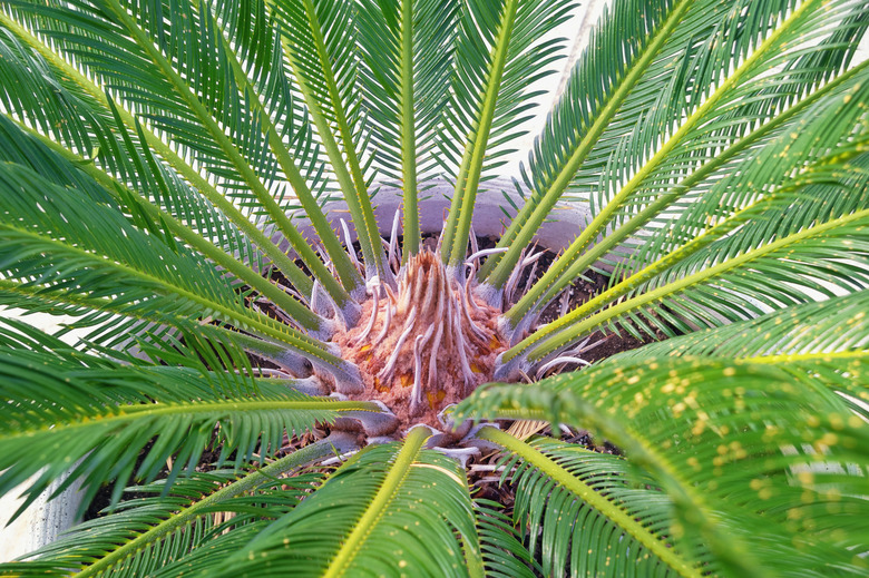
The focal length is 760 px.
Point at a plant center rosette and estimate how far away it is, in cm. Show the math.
Pixel: (423, 341)
Edges: (397, 428), (452, 270)
Size in the image = sqrt((452 - 397)^2 + (428 - 270)^2) = 167 px
True size: about 16.0 cm
Distance = focal length * true size / size in the image = 760 * 16.0 / 167 = 72.8 cm
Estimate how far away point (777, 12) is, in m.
0.654
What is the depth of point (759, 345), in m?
0.527
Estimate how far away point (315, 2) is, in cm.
69.2
